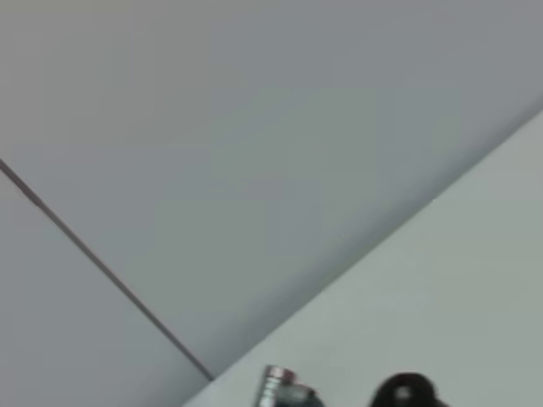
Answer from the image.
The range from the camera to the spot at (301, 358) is 68.4 cm.
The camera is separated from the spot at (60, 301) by 71.3 cm.
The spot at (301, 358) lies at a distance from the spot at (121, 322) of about 13.2 cm.
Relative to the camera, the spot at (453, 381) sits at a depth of 58.3 cm.
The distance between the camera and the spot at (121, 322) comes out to 73.1 cm.
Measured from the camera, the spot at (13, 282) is 70.0 cm away.
